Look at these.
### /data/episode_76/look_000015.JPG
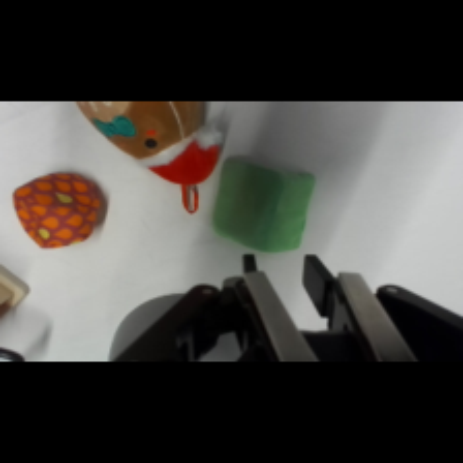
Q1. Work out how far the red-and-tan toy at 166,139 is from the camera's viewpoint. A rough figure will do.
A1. 0.19m

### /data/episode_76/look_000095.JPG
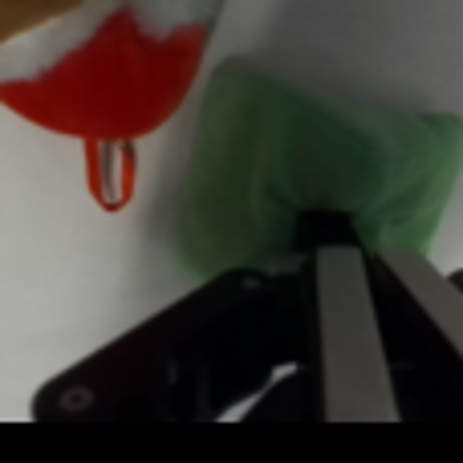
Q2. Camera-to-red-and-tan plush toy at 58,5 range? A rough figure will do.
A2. 0.11m

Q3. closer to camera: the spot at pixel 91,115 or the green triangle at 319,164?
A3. the spot at pixel 91,115

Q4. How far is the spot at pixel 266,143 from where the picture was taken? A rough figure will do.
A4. 0.15m

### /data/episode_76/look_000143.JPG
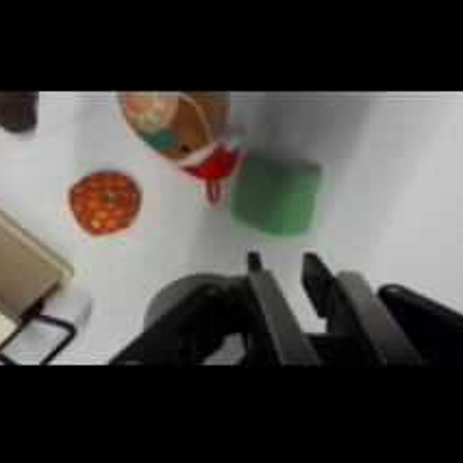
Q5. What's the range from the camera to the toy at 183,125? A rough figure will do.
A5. 0.23m

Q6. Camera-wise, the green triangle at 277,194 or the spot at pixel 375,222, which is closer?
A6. the green triangle at 277,194

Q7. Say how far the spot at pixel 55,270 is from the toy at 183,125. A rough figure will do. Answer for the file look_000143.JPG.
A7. 0.25m

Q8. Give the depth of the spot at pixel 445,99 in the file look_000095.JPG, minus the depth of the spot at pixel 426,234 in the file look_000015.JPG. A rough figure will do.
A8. -0.11m

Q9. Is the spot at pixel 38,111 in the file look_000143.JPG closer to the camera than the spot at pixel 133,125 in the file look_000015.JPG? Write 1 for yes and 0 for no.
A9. 0

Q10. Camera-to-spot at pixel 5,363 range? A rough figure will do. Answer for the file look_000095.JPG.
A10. 0.20m

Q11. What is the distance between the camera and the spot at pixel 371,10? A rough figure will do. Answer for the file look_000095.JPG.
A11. 0.17m

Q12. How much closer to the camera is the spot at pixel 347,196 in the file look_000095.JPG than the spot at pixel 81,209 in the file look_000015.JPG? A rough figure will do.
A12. 0.08m

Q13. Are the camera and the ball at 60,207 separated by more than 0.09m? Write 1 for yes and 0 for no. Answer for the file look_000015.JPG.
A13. 1

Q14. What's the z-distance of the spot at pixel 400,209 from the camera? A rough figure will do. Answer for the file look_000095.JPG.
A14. 0.16m

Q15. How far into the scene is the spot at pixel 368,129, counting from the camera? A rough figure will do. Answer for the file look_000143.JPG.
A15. 0.31m

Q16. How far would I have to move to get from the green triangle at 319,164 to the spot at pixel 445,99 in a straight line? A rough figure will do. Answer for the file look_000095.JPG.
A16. 0.07m

